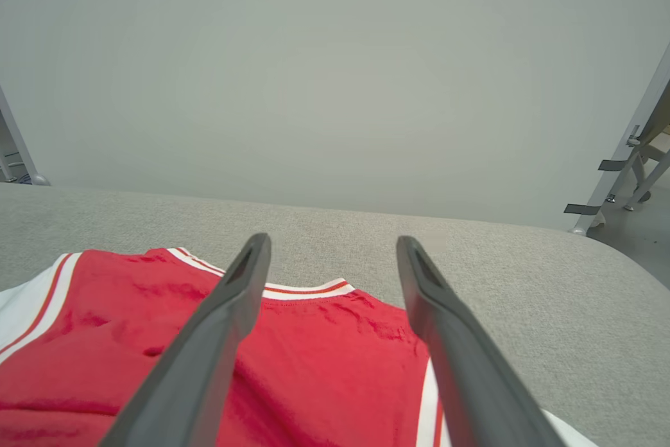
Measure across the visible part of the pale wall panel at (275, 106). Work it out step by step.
True span ~ 117.5 cm
Edge pixels: (10, 106), (637, 106)
Apparent span = 637 - 10 = 627 px
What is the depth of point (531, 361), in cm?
21.8
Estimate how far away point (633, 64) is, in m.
0.464
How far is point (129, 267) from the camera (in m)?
0.252
